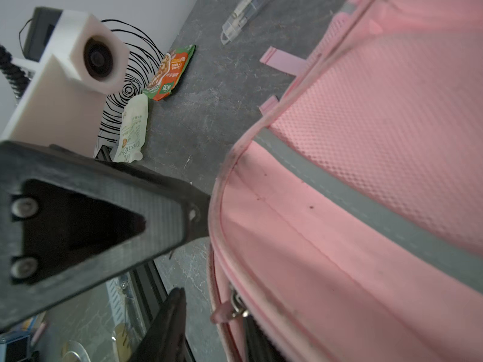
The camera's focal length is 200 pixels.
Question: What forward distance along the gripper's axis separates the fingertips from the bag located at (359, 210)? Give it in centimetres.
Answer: 0.5 centimetres.

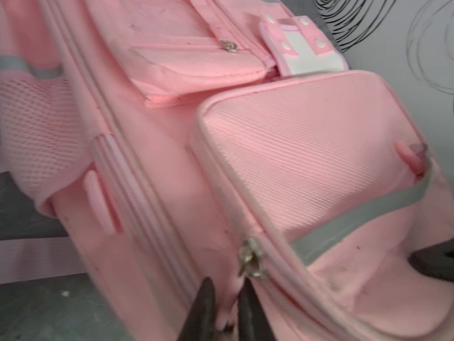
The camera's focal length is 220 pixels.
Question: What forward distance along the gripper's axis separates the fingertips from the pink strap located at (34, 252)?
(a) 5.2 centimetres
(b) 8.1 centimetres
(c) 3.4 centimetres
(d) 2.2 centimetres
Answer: a

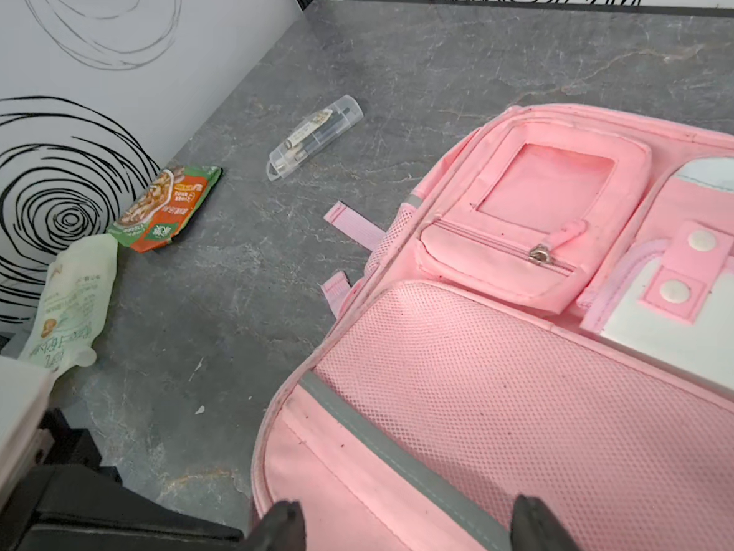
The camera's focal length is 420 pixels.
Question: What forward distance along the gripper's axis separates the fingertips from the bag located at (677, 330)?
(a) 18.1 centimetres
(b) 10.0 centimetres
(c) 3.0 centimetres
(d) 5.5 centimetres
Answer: b

